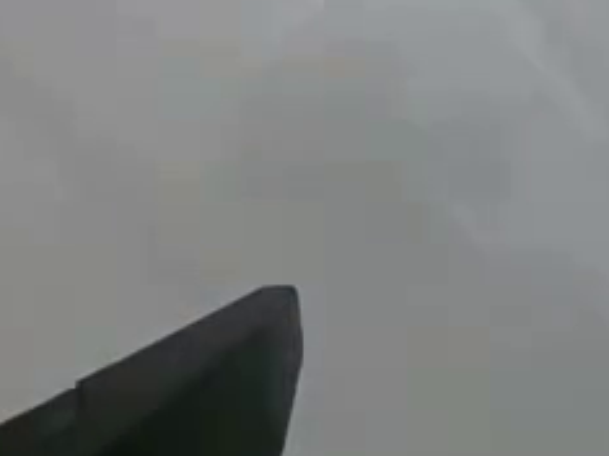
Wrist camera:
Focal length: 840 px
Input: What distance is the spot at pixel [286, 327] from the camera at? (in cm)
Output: Depth: 10.2 cm.
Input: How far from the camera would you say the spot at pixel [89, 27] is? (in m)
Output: Around 0.283 m.
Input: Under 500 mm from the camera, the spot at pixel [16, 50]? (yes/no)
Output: yes
